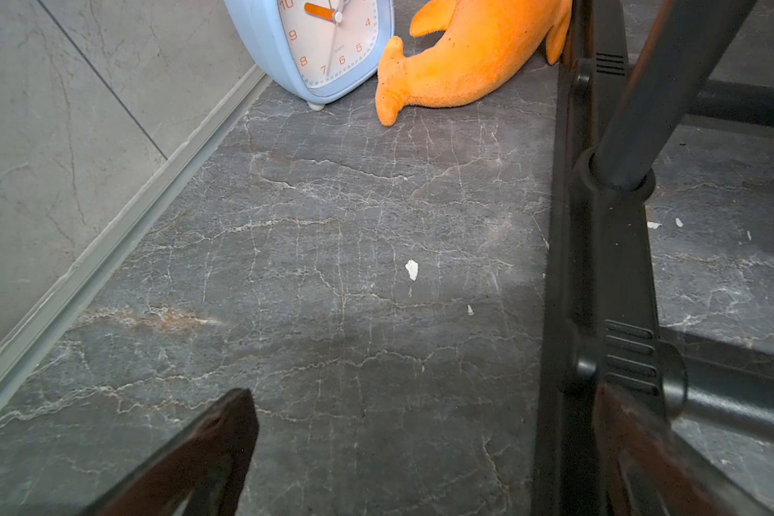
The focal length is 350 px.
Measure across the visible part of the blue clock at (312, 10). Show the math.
Real size ≈ 10.0 cm
Edges: (231, 17), (392, 4)
Apparent size = √((392 - 231)² + (17 - 4)²) = 162 px
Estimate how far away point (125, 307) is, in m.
0.169
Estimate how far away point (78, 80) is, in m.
0.220
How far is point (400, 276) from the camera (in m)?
0.171
